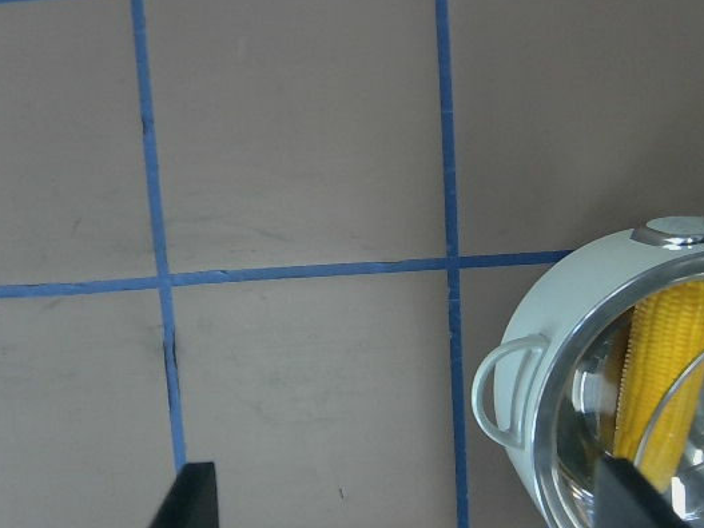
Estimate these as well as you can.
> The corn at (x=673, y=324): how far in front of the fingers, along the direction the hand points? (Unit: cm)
About 25.0 centimetres, forward only.
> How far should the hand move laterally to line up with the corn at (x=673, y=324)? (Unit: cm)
20.2 centimetres right to line up with the corn at (x=673, y=324).
